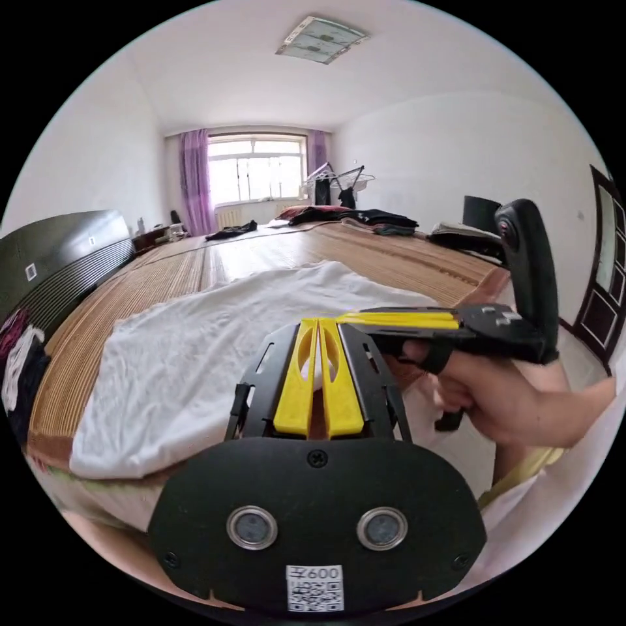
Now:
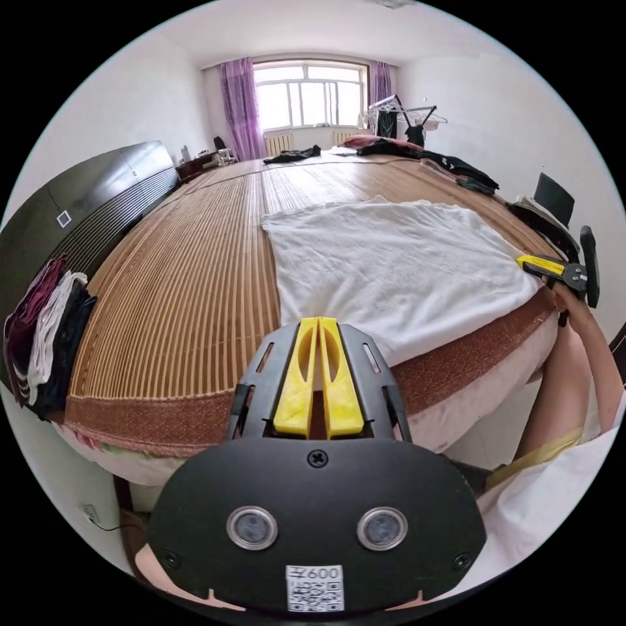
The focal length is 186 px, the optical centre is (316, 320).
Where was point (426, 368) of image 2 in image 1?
hidden
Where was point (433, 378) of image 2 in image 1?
hidden
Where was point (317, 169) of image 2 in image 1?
[251, 243]
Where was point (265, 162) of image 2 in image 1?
[206, 239]
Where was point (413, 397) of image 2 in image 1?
hidden
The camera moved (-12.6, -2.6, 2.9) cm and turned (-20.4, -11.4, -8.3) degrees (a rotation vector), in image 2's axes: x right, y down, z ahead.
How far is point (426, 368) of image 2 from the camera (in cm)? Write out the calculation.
Same point in image 1: hidden, so can't triangulate
Depth by eye ~ 18.7 cm
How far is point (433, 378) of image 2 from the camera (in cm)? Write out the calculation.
Same point in image 1: hidden, so can't triangulate
Depth by eye ~ 17.9 cm
